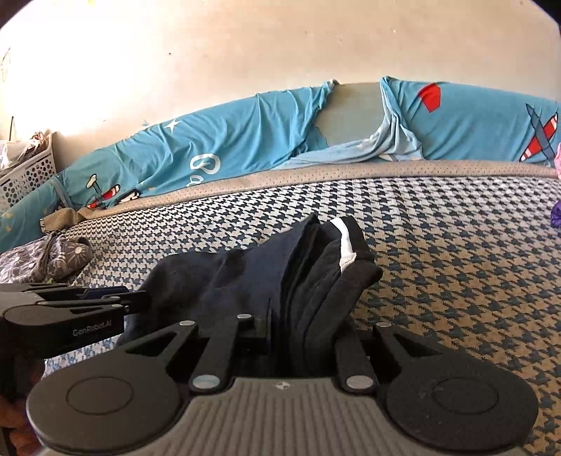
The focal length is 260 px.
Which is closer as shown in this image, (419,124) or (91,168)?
(419,124)

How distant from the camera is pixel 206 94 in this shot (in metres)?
0.529

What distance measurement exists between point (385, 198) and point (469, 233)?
138mm

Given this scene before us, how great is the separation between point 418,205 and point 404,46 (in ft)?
1.227

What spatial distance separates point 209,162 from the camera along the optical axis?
20.40 inches

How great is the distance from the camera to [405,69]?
0.420m

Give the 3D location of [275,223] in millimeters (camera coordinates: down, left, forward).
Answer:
(-29, 10, 376)

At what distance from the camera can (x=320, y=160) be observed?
0.454 meters

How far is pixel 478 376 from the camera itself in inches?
1.86

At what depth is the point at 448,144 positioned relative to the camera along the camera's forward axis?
40.0 cm

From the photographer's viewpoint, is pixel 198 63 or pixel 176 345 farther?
pixel 198 63

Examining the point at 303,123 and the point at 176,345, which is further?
the point at 303,123

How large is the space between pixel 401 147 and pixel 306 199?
20.6cm

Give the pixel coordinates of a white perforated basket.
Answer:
(28, 172)

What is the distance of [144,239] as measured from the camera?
43.5 cm

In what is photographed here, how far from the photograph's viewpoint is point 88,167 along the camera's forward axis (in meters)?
0.597

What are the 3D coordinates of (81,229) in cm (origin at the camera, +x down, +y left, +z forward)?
(-4.0, 54.9, 56.3)

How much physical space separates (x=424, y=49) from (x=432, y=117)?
179mm
